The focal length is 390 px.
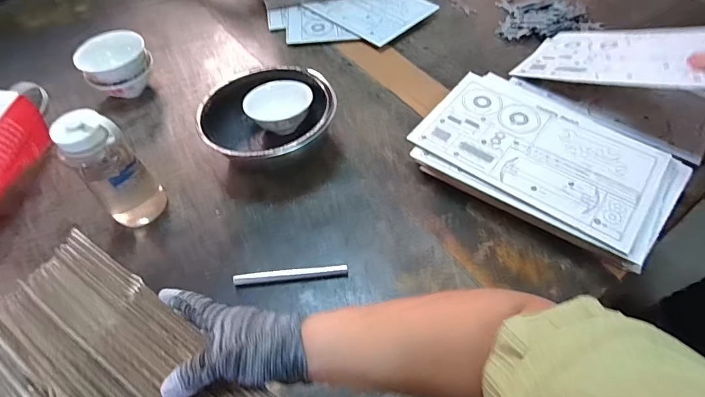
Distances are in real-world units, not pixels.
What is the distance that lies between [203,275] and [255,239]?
9.9cm

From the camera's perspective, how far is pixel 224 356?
29.9 cm

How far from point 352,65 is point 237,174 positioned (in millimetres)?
379

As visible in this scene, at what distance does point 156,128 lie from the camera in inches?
32.48

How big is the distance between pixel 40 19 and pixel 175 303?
1181 millimetres

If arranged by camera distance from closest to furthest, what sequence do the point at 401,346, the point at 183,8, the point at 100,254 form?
the point at 401,346, the point at 100,254, the point at 183,8

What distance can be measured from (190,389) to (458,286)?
0.417 m

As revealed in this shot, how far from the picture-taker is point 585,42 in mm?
893

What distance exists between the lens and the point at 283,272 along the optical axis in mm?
622

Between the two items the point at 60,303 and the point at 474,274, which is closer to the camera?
the point at 60,303

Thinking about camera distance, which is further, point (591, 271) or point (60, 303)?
point (591, 271)

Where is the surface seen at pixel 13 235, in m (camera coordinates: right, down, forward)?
(-0.591, 0.064, 0.686)

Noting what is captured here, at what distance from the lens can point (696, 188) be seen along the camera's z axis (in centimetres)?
69.8

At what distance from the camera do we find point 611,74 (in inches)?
29.50

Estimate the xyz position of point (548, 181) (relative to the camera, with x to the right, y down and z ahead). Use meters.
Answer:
(0.316, -0.028, 0.634)

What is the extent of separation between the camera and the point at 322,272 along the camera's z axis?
24.43 inches

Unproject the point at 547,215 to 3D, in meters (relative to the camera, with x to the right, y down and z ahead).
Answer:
(0.296, 0.026, 0.598)

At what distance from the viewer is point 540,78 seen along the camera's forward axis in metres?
0.835

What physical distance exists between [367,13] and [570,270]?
77.3 centimetres

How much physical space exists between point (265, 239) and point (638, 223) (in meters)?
0.579

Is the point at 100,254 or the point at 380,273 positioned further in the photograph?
the point at 380,273

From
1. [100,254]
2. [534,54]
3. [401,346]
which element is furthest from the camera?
[534,54]

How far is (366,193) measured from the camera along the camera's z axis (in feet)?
2.322
